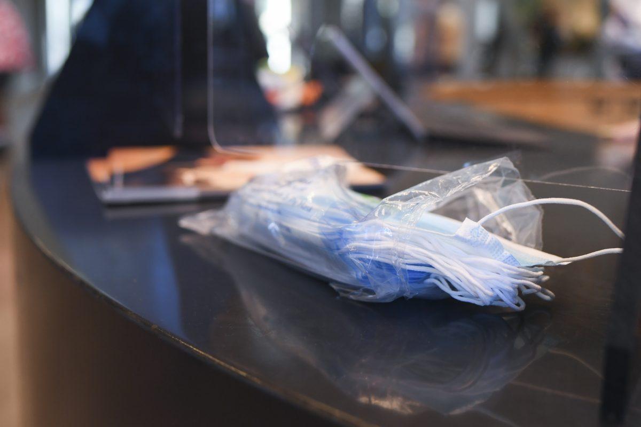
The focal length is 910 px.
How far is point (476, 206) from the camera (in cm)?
57.5
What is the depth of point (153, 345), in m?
0.472
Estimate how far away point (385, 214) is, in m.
0.496
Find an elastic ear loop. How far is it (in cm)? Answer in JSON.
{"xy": [565, 202], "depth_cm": 47.9}
